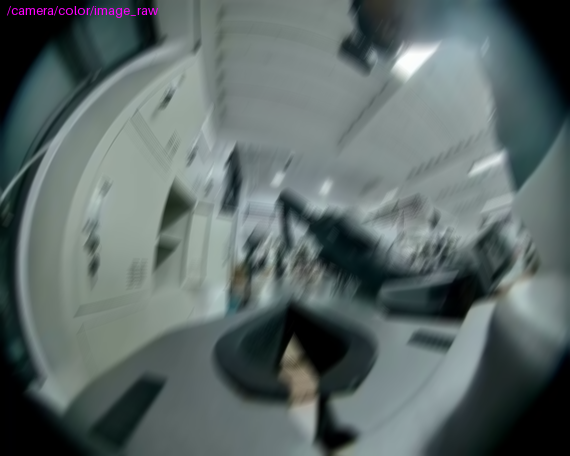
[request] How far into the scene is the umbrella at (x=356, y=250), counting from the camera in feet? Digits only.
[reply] 0.5
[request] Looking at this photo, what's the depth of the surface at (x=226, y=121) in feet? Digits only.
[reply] 5.1
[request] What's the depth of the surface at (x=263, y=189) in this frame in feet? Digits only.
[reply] 21.0
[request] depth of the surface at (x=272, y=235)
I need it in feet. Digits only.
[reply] 20.2
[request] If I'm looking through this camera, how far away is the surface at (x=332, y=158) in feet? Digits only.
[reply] 6.4
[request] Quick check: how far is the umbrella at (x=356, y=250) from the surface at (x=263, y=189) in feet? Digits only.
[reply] 21.8
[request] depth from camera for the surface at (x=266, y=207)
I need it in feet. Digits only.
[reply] 20.6
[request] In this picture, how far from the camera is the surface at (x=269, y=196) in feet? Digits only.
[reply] 21.0
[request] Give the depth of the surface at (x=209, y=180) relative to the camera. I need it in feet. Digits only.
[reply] 2.7
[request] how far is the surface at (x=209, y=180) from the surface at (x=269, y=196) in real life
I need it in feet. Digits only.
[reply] 18.8
